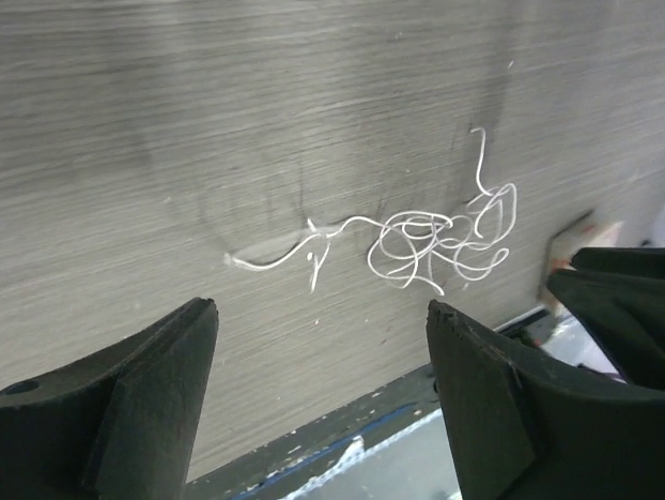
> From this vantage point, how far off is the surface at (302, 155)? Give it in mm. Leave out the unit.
221
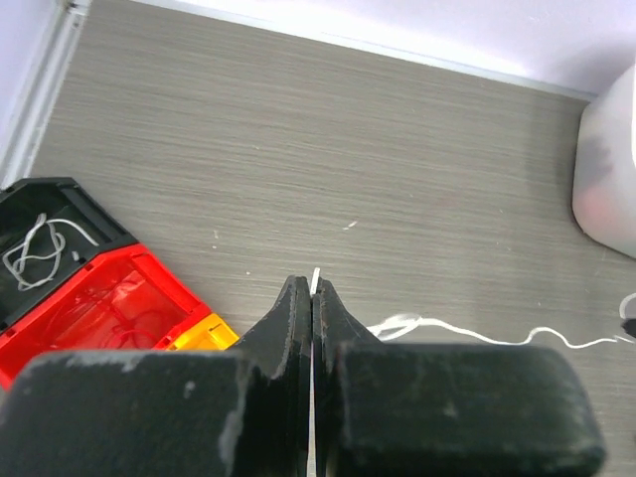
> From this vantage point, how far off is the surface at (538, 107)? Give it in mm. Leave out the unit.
701
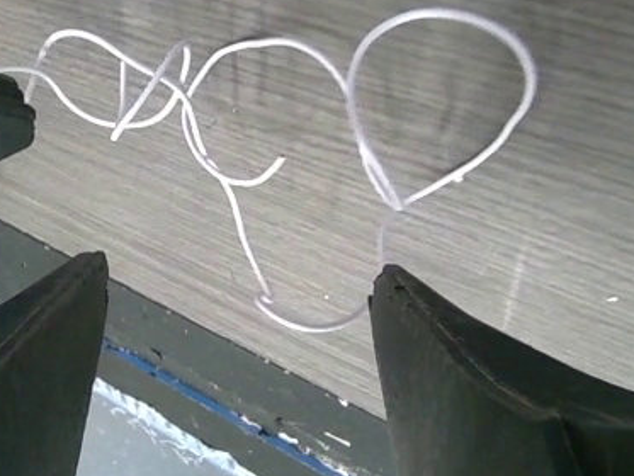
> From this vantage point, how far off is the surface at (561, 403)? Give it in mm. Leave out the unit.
75
